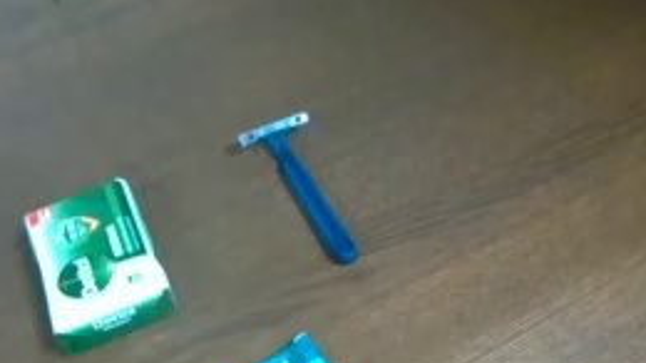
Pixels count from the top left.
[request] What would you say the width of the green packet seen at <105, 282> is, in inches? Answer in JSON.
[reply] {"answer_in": 2.2}
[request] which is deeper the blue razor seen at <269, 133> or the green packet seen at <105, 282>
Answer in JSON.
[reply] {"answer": "blue razor"}
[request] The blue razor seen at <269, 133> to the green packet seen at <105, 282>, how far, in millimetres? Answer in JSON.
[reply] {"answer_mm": 142}
